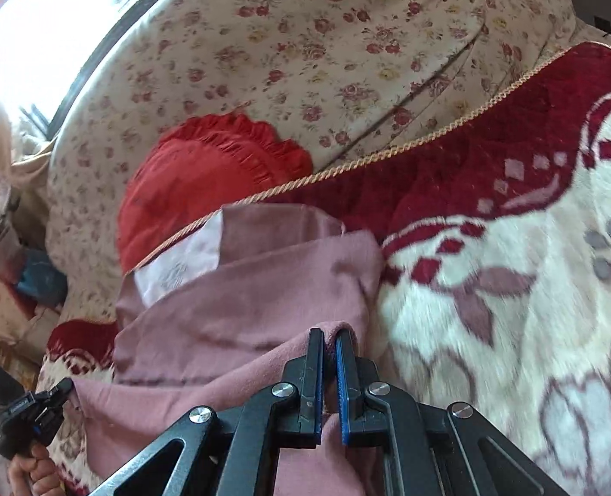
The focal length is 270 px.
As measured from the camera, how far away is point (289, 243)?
0.853ft

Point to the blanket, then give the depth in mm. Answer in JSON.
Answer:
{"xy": [536, 309], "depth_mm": 125}

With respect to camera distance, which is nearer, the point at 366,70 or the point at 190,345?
the point at 190,345

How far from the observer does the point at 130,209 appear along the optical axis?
0.353m

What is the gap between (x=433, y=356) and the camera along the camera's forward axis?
0.478 ft

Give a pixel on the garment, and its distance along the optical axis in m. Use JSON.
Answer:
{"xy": [252, 309], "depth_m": 0.246}

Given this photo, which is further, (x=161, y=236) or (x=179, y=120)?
(x=179, y=120)

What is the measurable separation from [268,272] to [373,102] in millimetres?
255

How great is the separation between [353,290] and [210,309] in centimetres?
15.2

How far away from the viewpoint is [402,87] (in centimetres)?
28.7

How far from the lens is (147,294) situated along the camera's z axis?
0.306m

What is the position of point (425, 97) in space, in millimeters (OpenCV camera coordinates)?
(153, -203, 284)

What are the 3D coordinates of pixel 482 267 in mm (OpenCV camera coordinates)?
(133, 13, 169)

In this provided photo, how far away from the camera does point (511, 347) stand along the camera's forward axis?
4.74 inches

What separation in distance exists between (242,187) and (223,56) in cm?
25.4

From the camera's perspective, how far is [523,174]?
0.191 m

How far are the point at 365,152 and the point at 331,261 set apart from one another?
0.182 m

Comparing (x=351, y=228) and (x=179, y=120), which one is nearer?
(x=351, y=228)

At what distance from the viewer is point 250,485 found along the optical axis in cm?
3.9
